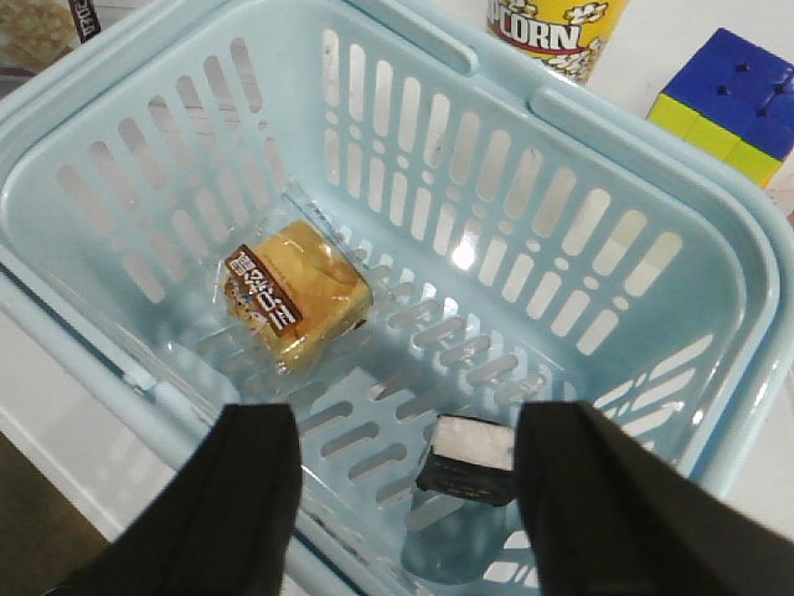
Please check if the bread at pixel x=313, y=297's width goes beyond 0.03 meters.
Options: No | Yes

Yes

